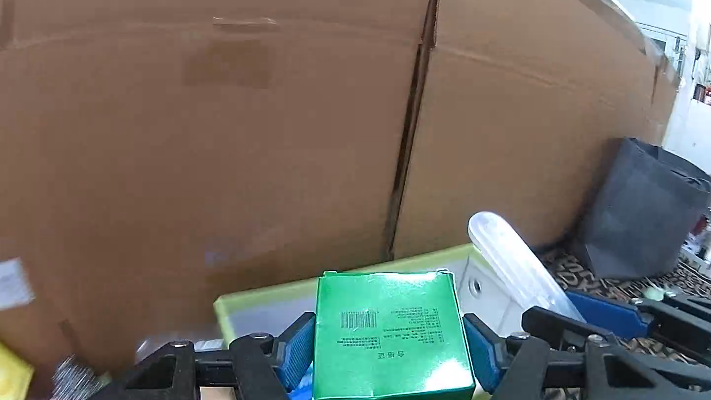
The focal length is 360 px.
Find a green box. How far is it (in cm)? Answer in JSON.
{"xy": [390, 336], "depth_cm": 11.9}
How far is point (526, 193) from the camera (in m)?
0.495
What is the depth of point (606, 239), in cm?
57.6
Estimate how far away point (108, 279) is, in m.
0.214
